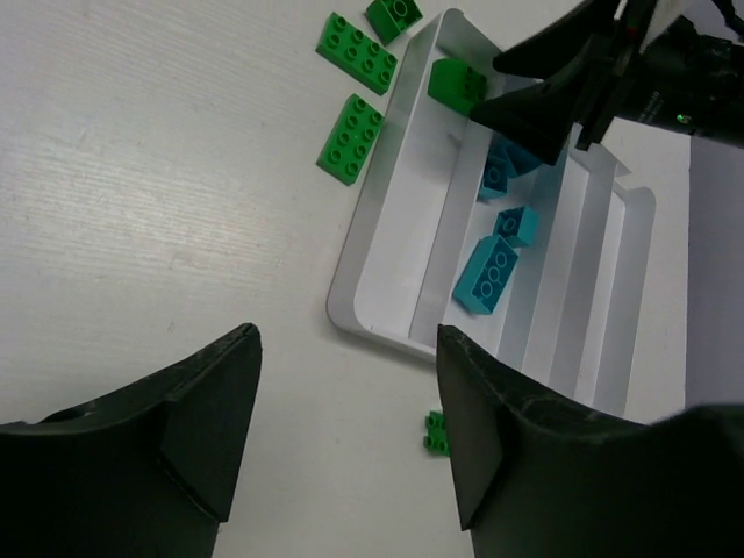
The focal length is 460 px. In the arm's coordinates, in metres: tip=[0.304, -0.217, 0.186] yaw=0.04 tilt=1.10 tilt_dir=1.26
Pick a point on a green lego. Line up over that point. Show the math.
Green lego: pixel (344, 45)
Going straight down, the gripper lands at: (208, 332)
Offset right in the image ~ 0.087 m
Offset up in the image ~ 0.217 m
Image right, in the arm's axes = (cos(yaw), sin(yaw)) = (cos(0.04), sin(0.04)) = (0.999, 0.040)
Image up, in the arm's axes = (-sin(yaw), cos(yaw)) = (-0.040, 0.999)
Move = offset right * image right + offset up * image up = 0.087 * (0.999, 0.040) + 0.217 * (-0.040, 0.999) = (0.078, 0.220) m
Goal = tip + move = (0.304, -0.217) + (0.078, 0.220) = (0.382, 0.003) m
Length of the move = sqrt(0.078**2 + 0.220**2) = 0.233 m
Lined up already (within 0.02 m)? 0.233 >= 0.02, so no
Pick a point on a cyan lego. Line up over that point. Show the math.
Cyan lego: pixel (492, 264)
Going straight down, the gripper lands at: (208, 332)
Offset right in the image ~ 0.231 m
Offset up in the image ~ 0.059 m
Image right, in the arm's axes = (cos(yaw), sin(yaw)) = (cos(0.04), sin(0.04)) = (0.999, 0.040)
Image up, in the arm's axes = (-sin(yaw), cos(yaw)) = (-0.040, 0.999)
Move = offset right * image right + offset up * image up = 0.231 * (0.999, 0.040) + 0.059 * (-0.040, 0.999) = (0.228, 0.068) m
Goal = tip + move = (0.304, -0.217) + (0.228, 0.068) = (0.532, -0.149) m
Length of the move = sqrt(0.228**2 + 0.068**2) = 0.238 m
Lined up already (within 0.02 m)? 0.238 >= 0.02, so no
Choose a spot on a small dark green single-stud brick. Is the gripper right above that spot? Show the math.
Small dark green single-stud brick: pixel (458, 86)
Going straight down, the gripper lands at: (208, 332)
Offset right in the image ~ 0.188 m
Offset up in the image ~ 0.208 m
Image right, in the arm's axes = (cos(yaw), sin(yaw)) = (cos(0.04), sin(0.04)) = (0.999, 0.040)
Image up, in the arm's axes = (-sin(yaw), cos(yaw)) = (-0.040, 0.999)
Move = offset right * image right + offset up * image up = 0.188 * (0.999, 0.040) + 0.208 * (-0.040, 0.999) = (0.179, 0.215) m
Goal = tip + move = (0.304, -0.217) + (0.179, 0.215) = (0.483, -0.002) m
Length of the move = sqrt(0.179**2 + 0.215**2) = 0.280 m
Lined up (within 0.02 m)? 0.280 >= 0.02, so no
